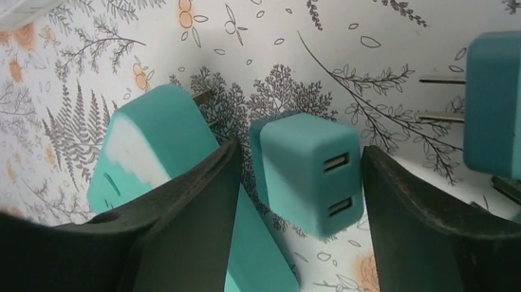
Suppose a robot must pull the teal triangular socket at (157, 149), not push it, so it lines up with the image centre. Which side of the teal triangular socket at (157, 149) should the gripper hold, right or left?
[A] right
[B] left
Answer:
[A]
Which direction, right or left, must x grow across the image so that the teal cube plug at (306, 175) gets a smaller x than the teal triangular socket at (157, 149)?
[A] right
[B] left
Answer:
[B]
